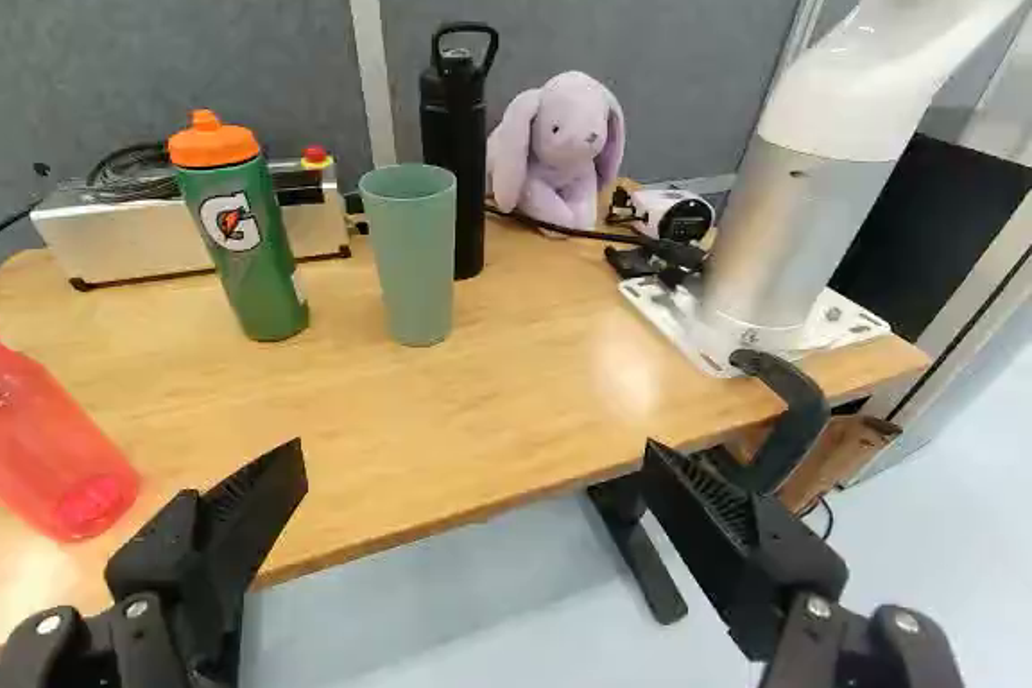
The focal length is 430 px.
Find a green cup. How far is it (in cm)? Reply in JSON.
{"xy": [414, 266], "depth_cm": 39.2}
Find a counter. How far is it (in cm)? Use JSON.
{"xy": [352, 434], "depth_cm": 37.5}
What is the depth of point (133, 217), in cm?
50.3
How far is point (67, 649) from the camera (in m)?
0.09
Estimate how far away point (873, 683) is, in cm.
9.7
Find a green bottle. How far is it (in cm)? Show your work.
Location: (253, 287)
Edges: (202, 111), (278, 341)
Apparent size = sqrt((278 - 202)**2 + (341 - 111)**2) = 242 px
Actual size ~ 21.8 cm
Depth = focal length * actual size / apparent size = 430 * 21.8 / 242 = 38.7 cm
